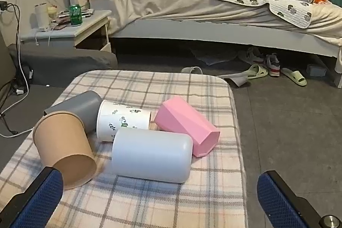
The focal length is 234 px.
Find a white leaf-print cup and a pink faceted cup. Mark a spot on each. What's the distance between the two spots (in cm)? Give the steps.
White leaf-print cup: at (124, 121), depth ≈ 35.9 cm
Pink faceted cup: at (186, 127), depth ≈ 34.6 cm
Offset in the image plane ≈ 9.6 cm
Depth offset = 35.9 − 34.6 = 1.3 cm
Straight-line distance = √(offset in the image plane² + depth offset²) = √(9.6² + 1.3²) = 9.7 cm
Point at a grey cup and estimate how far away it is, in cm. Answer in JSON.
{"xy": [78, 108], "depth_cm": 37.9}
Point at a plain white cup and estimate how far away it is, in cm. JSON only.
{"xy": [152, 157], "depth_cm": 29.0}
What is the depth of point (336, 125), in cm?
112.5
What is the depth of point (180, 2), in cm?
142.0
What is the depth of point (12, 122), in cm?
74.2
